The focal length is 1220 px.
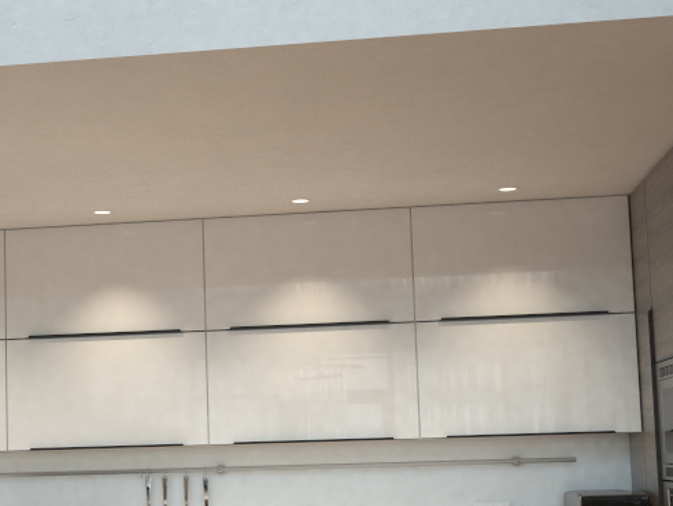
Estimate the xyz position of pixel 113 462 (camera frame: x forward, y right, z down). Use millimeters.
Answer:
(5256, -983, 923)

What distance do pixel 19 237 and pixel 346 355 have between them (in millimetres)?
1479

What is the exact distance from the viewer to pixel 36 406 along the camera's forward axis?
16.4 feet

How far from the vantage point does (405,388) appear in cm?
492

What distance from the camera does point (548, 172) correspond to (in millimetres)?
4536

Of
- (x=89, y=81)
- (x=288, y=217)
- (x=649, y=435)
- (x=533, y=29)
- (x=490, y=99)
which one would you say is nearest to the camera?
(x=533, y=29)

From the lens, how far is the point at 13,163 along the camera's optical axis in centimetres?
402

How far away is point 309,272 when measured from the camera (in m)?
5.02

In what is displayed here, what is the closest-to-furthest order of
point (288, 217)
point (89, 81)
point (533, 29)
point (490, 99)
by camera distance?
1. point (533, 29)
2. point (89, 81)
3. point (490, 99)
4. point (288, 217)

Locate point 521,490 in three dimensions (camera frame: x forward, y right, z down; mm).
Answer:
(5143, 778, 1000)

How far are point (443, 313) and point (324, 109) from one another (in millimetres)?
1607

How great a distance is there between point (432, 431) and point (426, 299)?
53 cm

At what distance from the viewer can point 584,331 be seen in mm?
4920

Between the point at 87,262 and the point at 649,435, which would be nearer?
the point at 649,435

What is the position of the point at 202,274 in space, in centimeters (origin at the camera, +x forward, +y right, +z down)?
(504, -56, 9)

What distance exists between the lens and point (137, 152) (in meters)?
3.96

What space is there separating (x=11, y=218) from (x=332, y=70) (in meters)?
2.17

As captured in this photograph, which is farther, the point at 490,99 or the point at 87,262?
the point at 87,262

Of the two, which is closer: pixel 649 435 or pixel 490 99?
pixel 490 99

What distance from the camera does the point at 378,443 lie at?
205 inches

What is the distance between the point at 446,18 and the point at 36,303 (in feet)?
8.82

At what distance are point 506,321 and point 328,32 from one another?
2218 millimetres

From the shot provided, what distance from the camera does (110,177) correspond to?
4.28m
